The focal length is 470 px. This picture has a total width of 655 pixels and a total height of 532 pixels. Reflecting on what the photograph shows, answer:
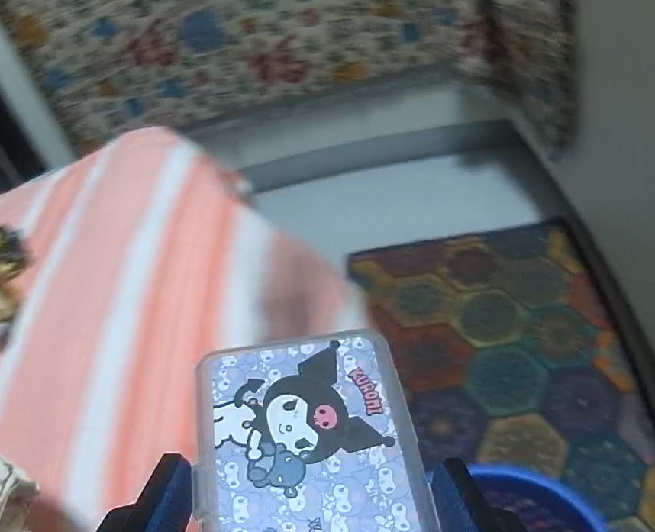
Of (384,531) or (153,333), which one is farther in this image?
(153,333)

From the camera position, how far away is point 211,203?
0.341 metres

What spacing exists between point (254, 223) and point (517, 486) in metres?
0.317

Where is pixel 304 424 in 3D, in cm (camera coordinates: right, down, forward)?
(-0.6, 4.1, 11.6)

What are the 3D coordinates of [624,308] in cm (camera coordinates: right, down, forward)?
(50.8, 5.3, 69.0)

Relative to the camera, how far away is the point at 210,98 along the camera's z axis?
975mm

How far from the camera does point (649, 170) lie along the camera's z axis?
0.500 m

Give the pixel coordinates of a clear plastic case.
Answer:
(314, 494)

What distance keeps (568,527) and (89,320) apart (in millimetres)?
434

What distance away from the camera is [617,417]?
1.929 ft

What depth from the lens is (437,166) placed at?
112.8cm

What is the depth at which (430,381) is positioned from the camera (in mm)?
713

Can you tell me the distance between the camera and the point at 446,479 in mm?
104

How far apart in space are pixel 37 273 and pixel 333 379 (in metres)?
0.330

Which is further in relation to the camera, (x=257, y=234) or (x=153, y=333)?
(x=257, y=234)

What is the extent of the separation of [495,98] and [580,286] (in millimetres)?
423

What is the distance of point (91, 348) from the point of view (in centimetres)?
26.1

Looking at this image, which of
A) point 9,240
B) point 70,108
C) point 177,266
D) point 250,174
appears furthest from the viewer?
point 250,174
